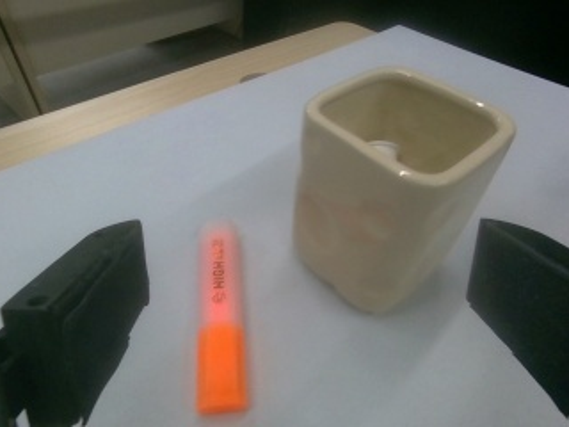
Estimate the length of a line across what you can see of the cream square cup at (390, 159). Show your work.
Actual size ≈ 12.6 cm
Edges: (322, 280), (434, 82)
Size in the image = √((434 - 322)² + (280 - 82)²) = 227 px
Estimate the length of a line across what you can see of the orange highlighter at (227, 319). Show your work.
Actual size ≈ 2.2 cm
Edges: (201, 319), (242, 319)
Size in the image = 242 - 201 = 41 px
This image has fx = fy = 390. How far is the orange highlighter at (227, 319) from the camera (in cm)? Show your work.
Distance from the camera = focal length · actual size / size in the image = 390 · 2.2 / 41 = 20.9 cm
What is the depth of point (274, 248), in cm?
26.0
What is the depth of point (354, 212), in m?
0.181
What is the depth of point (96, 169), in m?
0.309
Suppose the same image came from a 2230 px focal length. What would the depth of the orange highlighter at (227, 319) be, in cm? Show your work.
Distance from the camera = focal length · actual size / size in the image = 2230 · 2.2 / 41 = 119.7 cm
